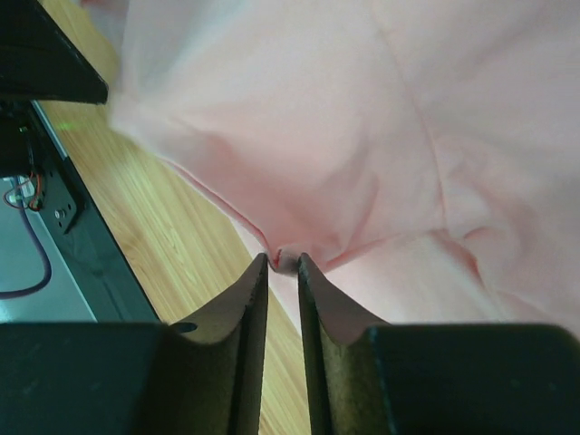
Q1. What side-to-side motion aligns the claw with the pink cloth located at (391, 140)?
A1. 0.047 m right

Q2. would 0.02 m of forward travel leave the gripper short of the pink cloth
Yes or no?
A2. yes

